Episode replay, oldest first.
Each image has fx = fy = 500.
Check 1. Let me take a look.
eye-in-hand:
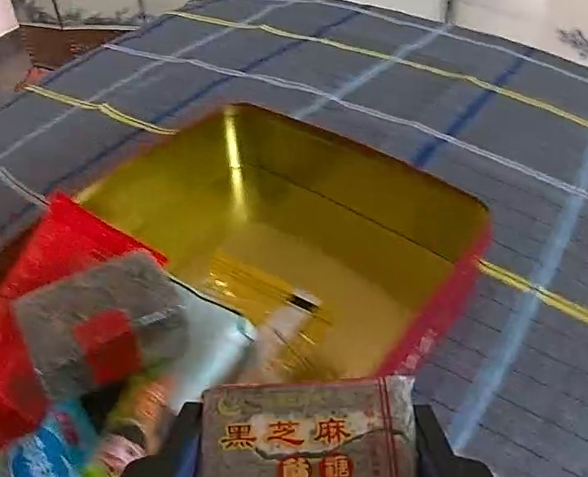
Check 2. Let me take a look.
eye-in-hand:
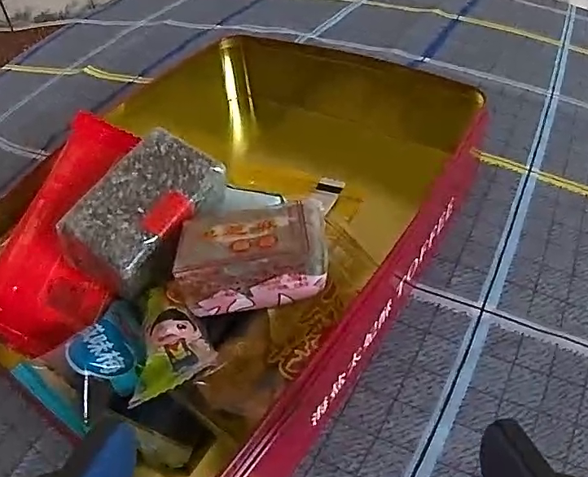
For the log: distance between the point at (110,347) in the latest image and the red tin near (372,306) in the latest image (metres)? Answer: 0.088 m
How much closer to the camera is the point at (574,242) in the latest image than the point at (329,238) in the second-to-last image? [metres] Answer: 0.052 m
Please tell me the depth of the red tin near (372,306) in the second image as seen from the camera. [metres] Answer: 0.163 m
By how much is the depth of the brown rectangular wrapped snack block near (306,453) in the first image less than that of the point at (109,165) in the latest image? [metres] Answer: 0.110 m
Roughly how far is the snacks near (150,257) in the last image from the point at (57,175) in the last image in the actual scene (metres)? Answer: 0.066 m
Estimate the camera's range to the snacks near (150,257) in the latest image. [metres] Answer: 0.170 m
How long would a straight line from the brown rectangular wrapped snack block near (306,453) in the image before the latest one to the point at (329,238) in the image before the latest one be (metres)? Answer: 0.186 m
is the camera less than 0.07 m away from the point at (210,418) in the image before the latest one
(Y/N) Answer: N
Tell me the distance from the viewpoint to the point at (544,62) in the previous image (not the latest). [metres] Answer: 0.464 m
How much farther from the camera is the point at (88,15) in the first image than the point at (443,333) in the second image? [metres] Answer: 1.412 m
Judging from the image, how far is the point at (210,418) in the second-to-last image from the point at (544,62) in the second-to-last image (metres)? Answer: 0.514 m
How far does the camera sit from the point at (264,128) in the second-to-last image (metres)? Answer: 0.298 m
